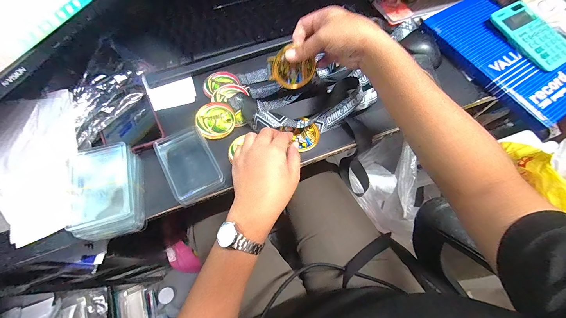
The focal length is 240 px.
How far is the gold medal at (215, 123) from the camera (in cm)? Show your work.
Endpoints: (194, 121), (235, 121)
Physical size ≈ 6.6 cm
Size in pixels = 235 - 194 = 41 px
Depth = focal length * physical size / size in pixels = 240 * 6.6 / 41 = 38.6 cm
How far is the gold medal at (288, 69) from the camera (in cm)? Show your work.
Endpoints: (268, 66), (316, 66)
Physical size ≈ 7.2 cm
Size in pixels = 316 - 268 = 48 px
Depth = focal length * physical size / size in pixels = 240 * 7.2 / 48 = 36.0 cm
